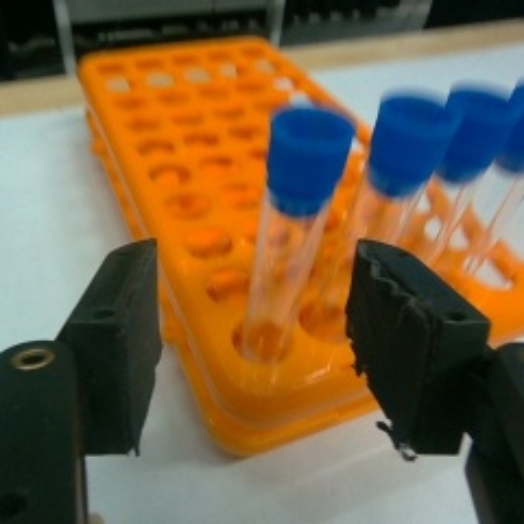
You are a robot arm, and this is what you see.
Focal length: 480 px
> To push the blue-capped tube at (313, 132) toward the blue cap at (415, 125), which side of the blue-capped tube does my hand go on, right or left, from the camera's view?
[a] right [b] left
[b]
> If the blue-capped tube and the blue cap at (415, 125) were packed in a box in reverse order from how the photo shows them, which side would the blue-capped tube be on, left or right?
[a] left [b] right
[b]
